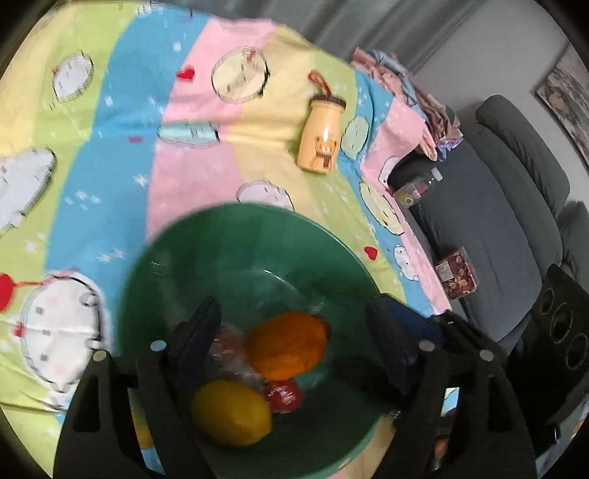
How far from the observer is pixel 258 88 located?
0.979ft

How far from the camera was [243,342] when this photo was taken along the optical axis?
0.159m

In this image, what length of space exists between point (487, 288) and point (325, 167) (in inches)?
23.37

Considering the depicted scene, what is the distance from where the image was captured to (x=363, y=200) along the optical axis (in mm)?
460

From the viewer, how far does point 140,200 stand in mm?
200

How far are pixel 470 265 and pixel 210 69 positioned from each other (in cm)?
70.9

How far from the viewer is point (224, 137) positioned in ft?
1.130

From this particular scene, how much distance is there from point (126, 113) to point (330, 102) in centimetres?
33.1

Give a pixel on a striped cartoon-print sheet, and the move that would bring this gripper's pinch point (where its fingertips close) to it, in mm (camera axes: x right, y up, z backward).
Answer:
(110, 154), offset (-241, 147, -75)

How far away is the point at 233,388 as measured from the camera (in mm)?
128

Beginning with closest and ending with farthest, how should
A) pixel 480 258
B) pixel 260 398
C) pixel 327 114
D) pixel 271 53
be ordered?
pixel 260 398, pixel 271 53, pixel 327 114, pixel 480 258

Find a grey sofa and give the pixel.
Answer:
(508,206)

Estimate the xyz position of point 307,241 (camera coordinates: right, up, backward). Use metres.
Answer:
(0.011, 0.000, -0.207)

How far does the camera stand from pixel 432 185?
55.5cm

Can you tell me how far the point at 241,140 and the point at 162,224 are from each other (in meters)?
0.224

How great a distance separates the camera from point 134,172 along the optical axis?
0.213m

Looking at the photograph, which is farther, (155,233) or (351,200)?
(351,200)

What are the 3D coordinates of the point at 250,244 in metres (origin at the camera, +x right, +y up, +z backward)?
(-0.040, -0.003, -0.199)

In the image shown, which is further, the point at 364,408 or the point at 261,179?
the point at 261,179
